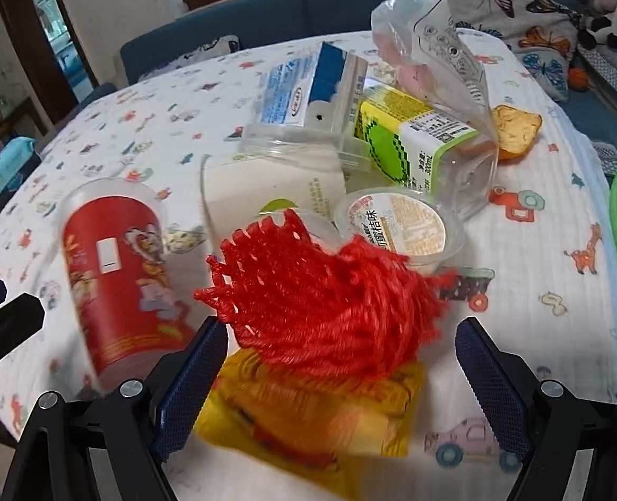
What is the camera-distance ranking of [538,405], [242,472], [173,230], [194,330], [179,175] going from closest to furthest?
[538,405]
[242,472]
[194,330]
[173,230]
[179,175]

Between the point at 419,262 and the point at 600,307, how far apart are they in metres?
0.118

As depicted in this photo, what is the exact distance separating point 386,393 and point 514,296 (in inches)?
3.88

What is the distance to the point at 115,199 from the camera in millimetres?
181

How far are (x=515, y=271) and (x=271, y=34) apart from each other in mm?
1363

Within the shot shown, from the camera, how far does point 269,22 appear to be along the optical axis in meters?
1.108

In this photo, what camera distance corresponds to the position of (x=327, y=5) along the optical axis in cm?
100.5

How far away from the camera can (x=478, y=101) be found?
167 millimetres

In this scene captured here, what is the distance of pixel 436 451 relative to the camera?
12.2cm

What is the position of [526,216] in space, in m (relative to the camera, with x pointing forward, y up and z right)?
(0.183, 0.022, 0.144)

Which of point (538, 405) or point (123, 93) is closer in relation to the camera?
point (538, 405)

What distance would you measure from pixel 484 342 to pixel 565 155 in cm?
22.5

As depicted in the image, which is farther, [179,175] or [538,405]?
[179,175]

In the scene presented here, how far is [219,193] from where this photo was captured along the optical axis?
6.94 inches

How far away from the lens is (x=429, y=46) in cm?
14.9

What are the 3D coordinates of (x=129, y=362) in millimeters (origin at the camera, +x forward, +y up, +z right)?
(135, -55, -88)

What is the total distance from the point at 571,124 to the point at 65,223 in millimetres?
448

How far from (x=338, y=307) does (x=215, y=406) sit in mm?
61

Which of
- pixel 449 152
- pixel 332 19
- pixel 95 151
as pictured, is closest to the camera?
pixel 449 152

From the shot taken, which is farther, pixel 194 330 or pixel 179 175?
pixel 179 175

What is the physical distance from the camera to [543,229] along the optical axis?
173 millimetres

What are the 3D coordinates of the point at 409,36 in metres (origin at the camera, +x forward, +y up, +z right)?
(0.147, 0.119, 0.054)

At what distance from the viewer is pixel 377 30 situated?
17.6 centimetres
